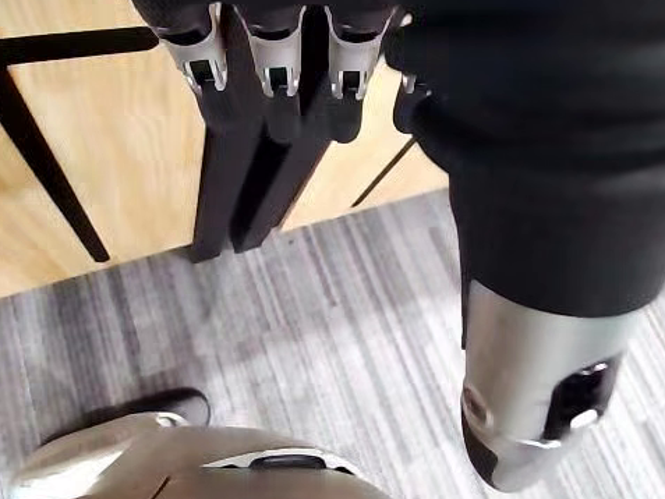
<question>Check if the point at <234, 254> is closer to camera than the point at <167, 109>.</question>
<answer>Nope.</answer>
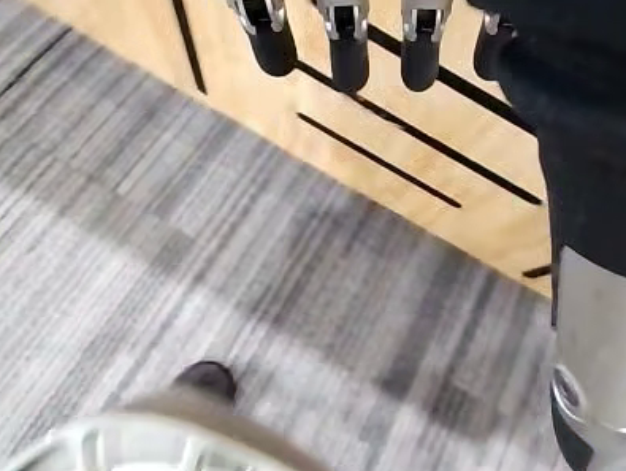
<question>Check if the point at <588, 165> is closer to camera than the point at <278, 400>.</question>
<answer>Yep.</answer>
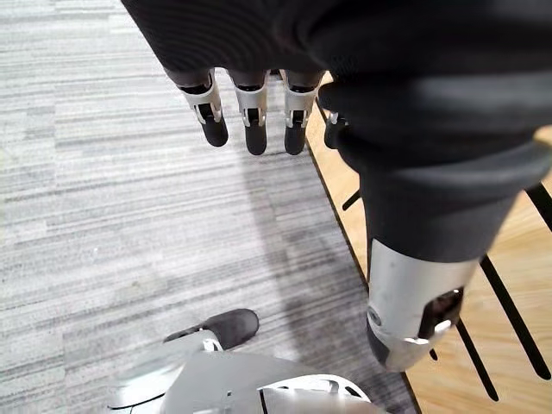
<question>Check if the point at <34, 354> is closer to camera than the point at <16, 145>.</question>
<answer>Yep.</answer>
